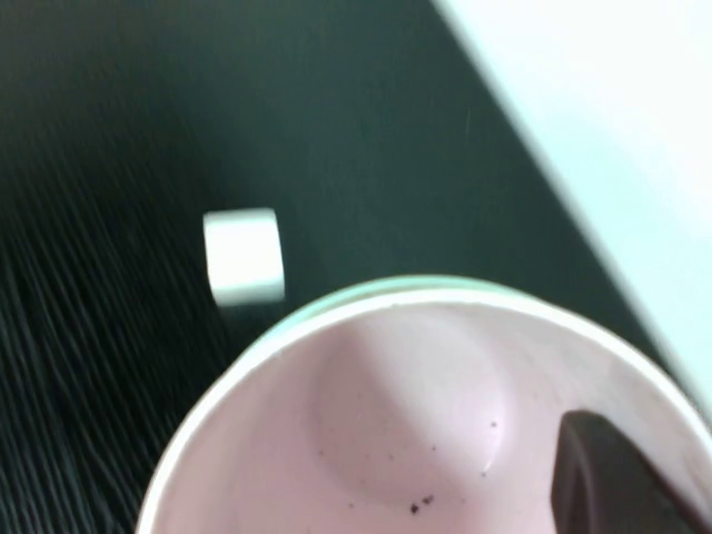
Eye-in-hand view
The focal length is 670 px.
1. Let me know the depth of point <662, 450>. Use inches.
around 4.0 inches
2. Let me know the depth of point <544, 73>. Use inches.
around 16.0 inches
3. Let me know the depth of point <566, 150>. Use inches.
around 15.4 inches
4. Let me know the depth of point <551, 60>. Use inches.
around 16.1 inches
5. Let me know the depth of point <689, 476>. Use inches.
around 3.8 inches
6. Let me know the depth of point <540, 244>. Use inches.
around 14.6 inches
